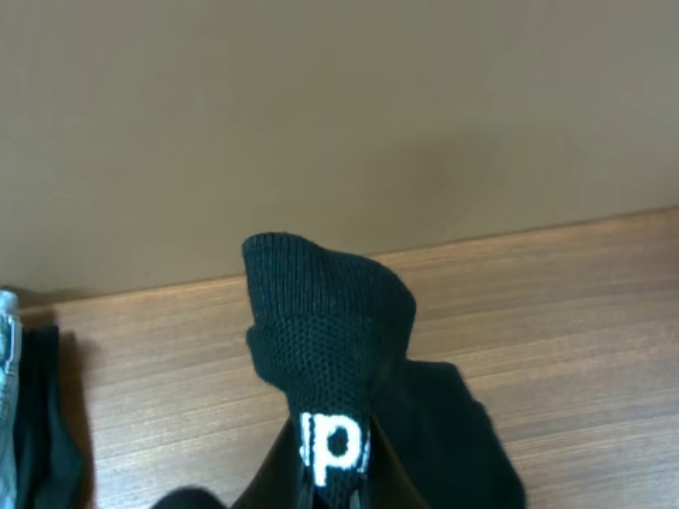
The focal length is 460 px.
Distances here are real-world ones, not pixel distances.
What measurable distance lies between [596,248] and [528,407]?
0.735 feet

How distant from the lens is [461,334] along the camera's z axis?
0.488 metres

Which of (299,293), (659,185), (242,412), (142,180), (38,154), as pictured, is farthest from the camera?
(659,185)

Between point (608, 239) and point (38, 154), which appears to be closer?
point (38, 154)

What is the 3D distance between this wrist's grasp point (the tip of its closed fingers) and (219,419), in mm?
389

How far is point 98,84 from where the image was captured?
0.305 metres

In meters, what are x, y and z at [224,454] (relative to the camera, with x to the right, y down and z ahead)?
(-0.108, 0.187, 0.426)

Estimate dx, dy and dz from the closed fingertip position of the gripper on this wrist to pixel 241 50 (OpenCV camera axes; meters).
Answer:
(-0.063, -0.169, 0.207)

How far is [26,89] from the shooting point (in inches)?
11.81

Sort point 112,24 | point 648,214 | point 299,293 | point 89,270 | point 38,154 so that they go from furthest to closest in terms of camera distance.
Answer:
point 648,214 → point 89,270 → point 38,154 → point 112,24 → point 299,293

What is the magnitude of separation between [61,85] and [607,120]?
446 millimetres

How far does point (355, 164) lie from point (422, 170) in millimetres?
67

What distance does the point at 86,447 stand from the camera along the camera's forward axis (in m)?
0.434

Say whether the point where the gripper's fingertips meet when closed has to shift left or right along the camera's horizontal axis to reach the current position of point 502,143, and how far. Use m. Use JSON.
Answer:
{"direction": "right", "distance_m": 0.151}

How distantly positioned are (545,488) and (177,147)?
1.401 feet

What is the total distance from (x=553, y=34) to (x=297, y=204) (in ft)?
0.828

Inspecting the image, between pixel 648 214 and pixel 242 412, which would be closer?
pixel 242 412

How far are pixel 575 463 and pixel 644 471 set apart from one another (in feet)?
0.197

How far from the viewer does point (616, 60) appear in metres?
0.359

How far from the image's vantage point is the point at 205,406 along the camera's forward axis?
453 millimetres

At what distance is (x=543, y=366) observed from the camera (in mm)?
465

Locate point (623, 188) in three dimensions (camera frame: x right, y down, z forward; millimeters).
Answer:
(323, -75, 520)

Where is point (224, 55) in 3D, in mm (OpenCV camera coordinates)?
(-76, -132, 303)

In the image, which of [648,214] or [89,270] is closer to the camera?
[89,270]

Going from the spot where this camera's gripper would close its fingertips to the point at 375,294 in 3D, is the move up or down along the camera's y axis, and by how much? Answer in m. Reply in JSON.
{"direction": "up", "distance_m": 0.025}

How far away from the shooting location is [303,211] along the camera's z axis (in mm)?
458

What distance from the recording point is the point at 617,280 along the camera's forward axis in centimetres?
51.9
